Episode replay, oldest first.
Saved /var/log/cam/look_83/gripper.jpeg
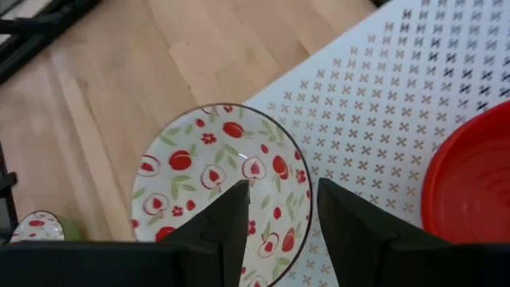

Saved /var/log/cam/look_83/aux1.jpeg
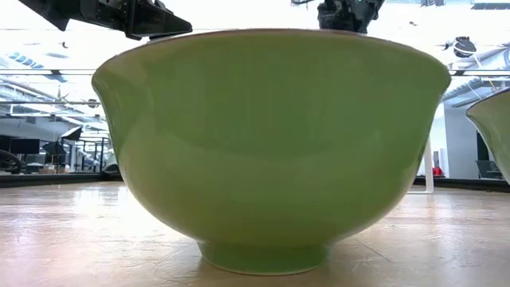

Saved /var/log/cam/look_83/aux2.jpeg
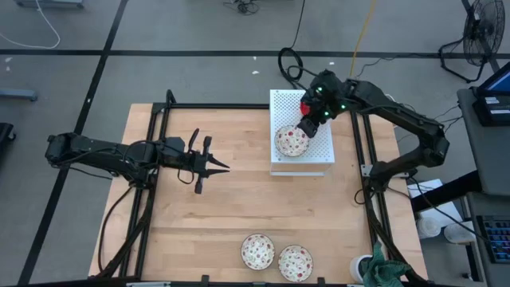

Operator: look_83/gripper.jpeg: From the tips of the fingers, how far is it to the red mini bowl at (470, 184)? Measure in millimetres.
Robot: 129 mm.
